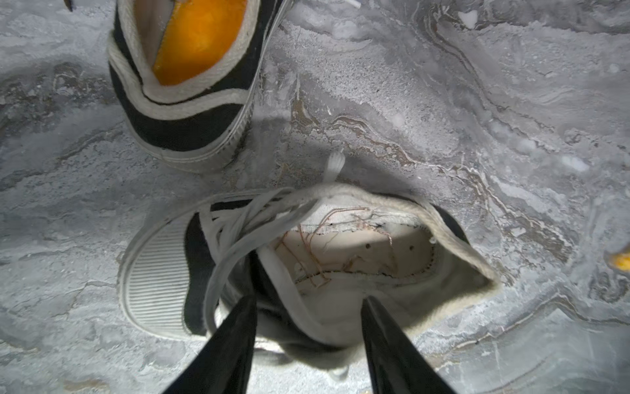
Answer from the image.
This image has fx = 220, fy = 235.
Operator: Would a block dropped immediately to the image-left of the shoe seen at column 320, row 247 crowd the space between the shoe and the yellow insole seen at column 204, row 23?
[A] yes
[B] no
Robot: A
Operator: Zoomed in at the top of this image and scrolling down, which of the yellow insole or the shoe comes into view first?
[A] the shoe
[B] the yellow insole
Robot: B
Operator: When the shoe is pulled away from the yellow insole, which side of the shoe goes first, right or left?
[A] right
[B] left
Robot: A
